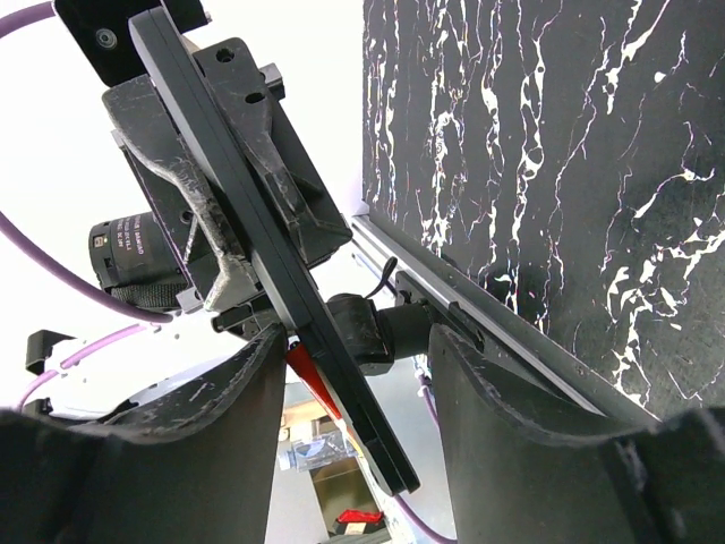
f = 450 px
What distance separates the spot at pixel 324,513 from the camera (cm)?
255.8 cm
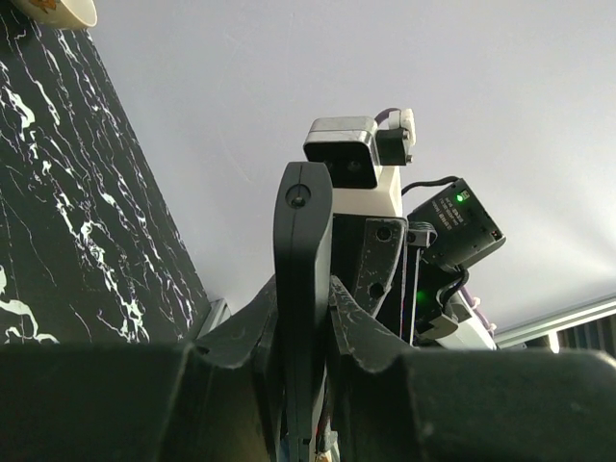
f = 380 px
What distance separates the spot at pixel 248,258 from the camera (cm)?
78.7 cm
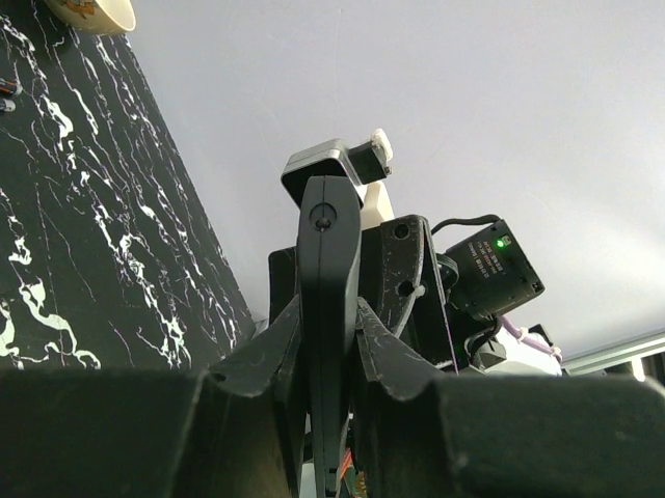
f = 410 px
What distance separates the spot at pixel 90,130 from the camera (cm)?
45.1 cm
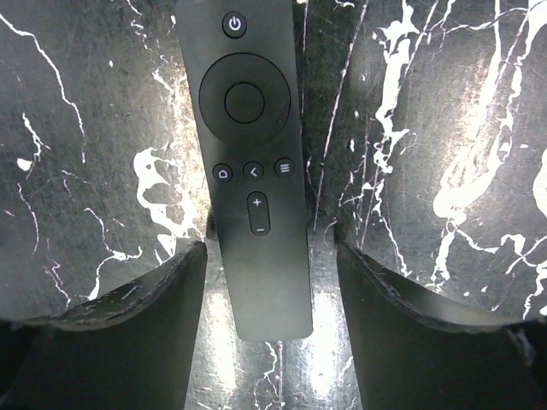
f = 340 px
What distance separates the spot at pixel 450,396 from the camera (cm)?
6.0 cm
